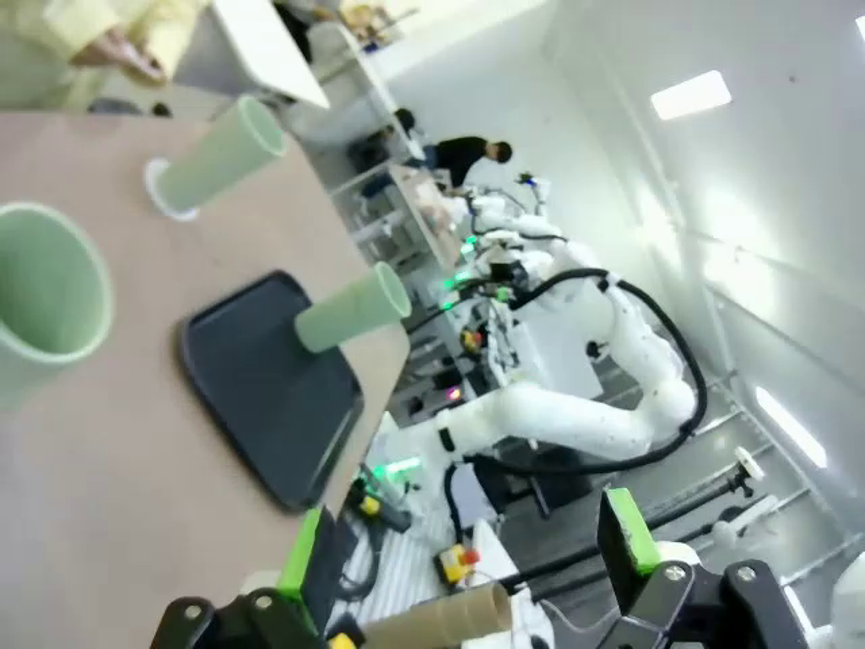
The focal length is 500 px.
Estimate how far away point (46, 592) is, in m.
0.224
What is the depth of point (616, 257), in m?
4.665
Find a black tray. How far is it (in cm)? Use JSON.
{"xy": [287, 404], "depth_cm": 61.8}
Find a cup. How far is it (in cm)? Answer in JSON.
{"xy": [373, 303], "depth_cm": 68.7}
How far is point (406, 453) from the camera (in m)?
1.098
